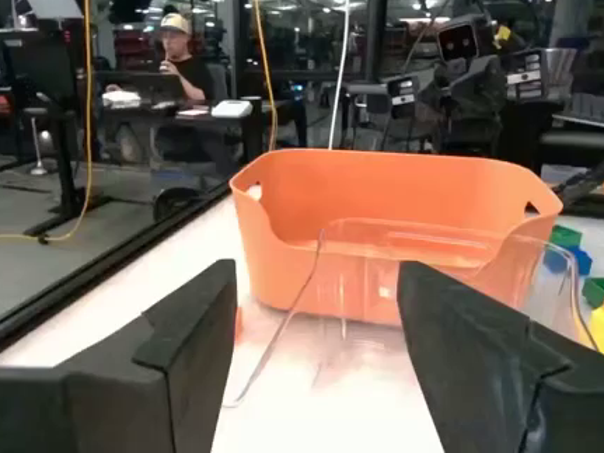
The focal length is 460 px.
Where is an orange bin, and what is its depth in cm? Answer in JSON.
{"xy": [339, 202], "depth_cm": 55.0}
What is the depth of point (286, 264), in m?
0.398
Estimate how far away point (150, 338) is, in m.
0.067
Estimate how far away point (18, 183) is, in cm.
379.5
